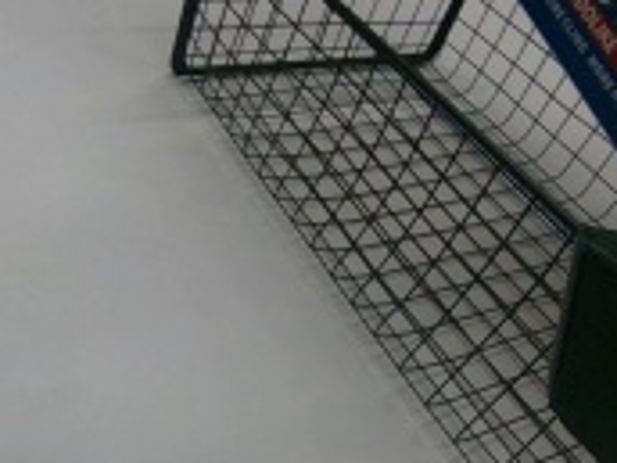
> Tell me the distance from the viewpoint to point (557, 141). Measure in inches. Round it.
15 in.
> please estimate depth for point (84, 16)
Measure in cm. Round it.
35 cm.
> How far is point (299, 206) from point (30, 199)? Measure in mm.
95 mm.
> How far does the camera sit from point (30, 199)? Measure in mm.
247 mm.
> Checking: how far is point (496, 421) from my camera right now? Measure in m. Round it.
0.24 m.
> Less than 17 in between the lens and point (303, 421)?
Yes.
